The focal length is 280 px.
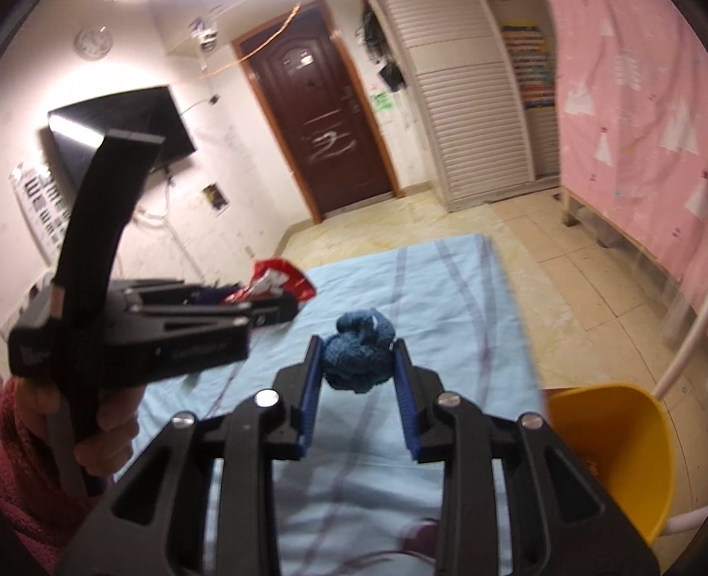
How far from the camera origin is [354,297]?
1.014ft

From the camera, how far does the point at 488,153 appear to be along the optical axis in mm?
1638

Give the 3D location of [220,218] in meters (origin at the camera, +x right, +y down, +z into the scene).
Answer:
(-0.929, -0.478, 1.742)

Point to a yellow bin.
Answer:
[615,445]

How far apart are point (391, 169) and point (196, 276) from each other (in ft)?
6.06

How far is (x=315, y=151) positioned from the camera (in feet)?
7.65

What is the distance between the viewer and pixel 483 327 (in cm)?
21.1

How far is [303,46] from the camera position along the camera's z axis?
172.0 cm

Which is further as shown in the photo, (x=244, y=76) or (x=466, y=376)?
(x=244, y=76)

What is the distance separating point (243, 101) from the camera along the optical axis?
6.474ft

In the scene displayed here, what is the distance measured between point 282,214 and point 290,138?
775 mm

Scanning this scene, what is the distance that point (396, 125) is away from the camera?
6.913 feet

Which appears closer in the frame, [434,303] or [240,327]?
[240,327]

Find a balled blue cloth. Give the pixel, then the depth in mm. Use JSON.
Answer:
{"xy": [359, 354], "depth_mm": 109}

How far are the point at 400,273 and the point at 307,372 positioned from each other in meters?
0.23

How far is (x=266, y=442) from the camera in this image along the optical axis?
69 mm

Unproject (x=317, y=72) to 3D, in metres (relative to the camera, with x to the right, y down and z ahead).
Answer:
(-0.319, -1.860, 1.886)

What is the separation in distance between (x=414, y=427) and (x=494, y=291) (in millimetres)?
201

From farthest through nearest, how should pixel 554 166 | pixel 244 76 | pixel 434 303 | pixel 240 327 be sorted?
pixel 244 76 → pixel 554 166 → pixel 434 303 → pixel 240 327
